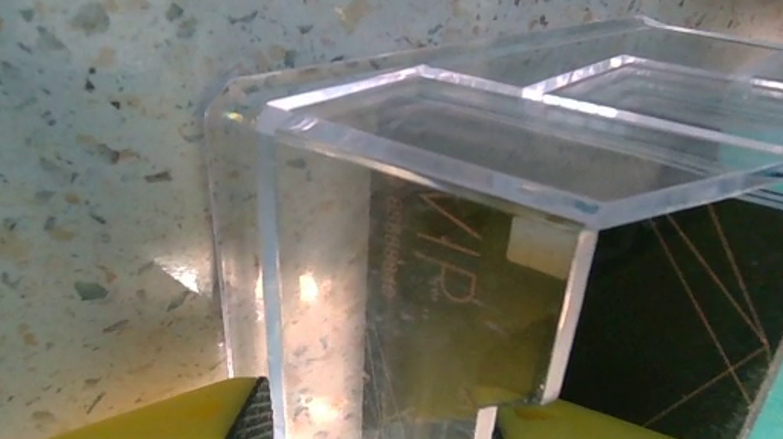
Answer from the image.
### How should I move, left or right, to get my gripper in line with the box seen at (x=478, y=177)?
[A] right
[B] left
[A] right

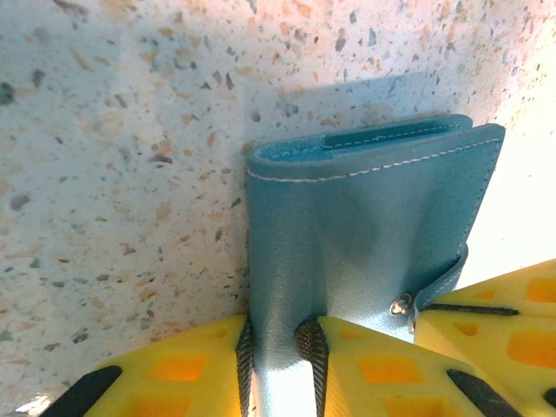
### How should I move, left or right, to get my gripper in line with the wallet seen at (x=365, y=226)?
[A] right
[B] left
[A] right

